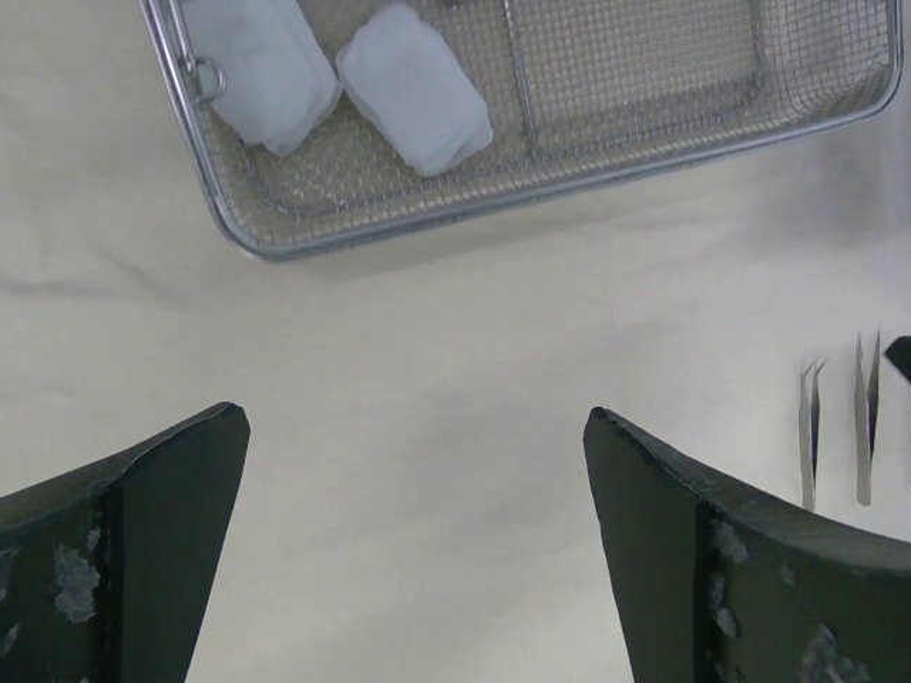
To grasp the cloth near [56, 313], the jaws have to slide left.
Horizontally, the tweezers near [810, 390] are offset from the gripper to the right.
The forward distance from the fingertips along the gripper's axis to the tweezers near [810, 390] is 16 cm.
The cloth near [56, 313] lies ahead of the gripper tips, along the gripper axis, by 11 cm.
